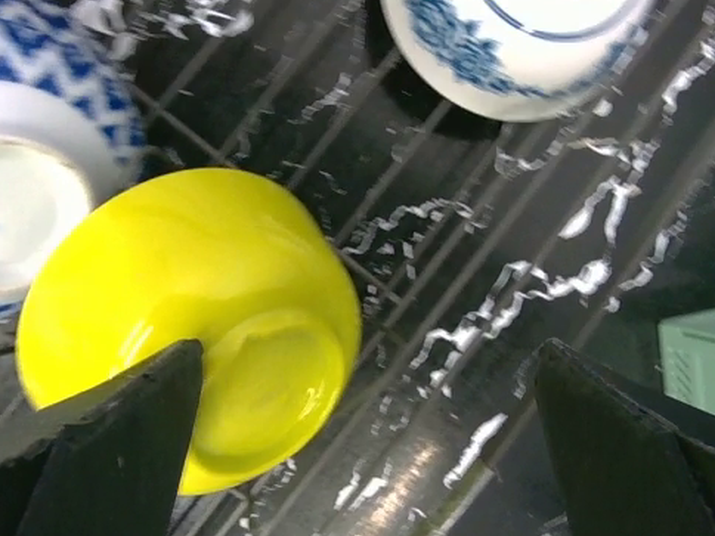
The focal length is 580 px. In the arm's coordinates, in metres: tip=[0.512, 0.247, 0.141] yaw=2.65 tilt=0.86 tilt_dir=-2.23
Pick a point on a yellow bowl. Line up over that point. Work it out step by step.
Yellow bowl: at (210, 257)
Spot straight below the gripper: (346, 338)
Error right in the picture: about -0.040 m
Error up in the picture: about 0.025 m
Picture right, in the arm's axes = (cos(yaw), sin(yaw)) = (cos(2.65), sin(2.65)) = (-0.882, 0.472)
Picture up, in the arm's axes = (-sin(yaw), cos(yaw)) = (-0.472, -0.882)
Move = error right * picture right + error up * picture up = -0.040 * (-0.882, 0.472) + 0.025 * (-0.472, -0.882) = (0.023, -0.041) m
Goal = tip + move = (0.512, 0.247) + (0.023, -0.041) = (0.535, 0.206) m
Length of the move = sqrt(0.023^2 + (-0.041)^2) = 0.047 m
Lined up to begin with (within 0.02 m)? 0.047 >= 0.02, so no
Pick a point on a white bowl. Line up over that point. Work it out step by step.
White bowl: at (516, 14)
Spot straight below the gripper: (346, 338)
Error right in the picture: about 0.065 m
Error up in the picture: about 0.113 m
Picture right, in the arm's axes = (cos(yaw), sin(yaw)) = (cos(2.65), sin(2.65)) = (-0.882, 0.472)
Picture up, in the arm's axes = (-sin(yaw), cos(yaw)) = (-0.472, -0.882)
Move = error right * picture right + error up * picture up = 0.065 * (-0.882, 0.472) + 0.113 * (-0.472, -0.882) = (-0.111, -0.069) m
Goal = tip + move = (0.512, 0.247) + (-0.111, -0.069) = (0.401, 0.178) m
Length of the move = sqrt((-0.111)^2 + (-0.069)^2) = 0.131 m
Lined up to begin with (within 0.02 m)? 0.131 >= 0.02, so no
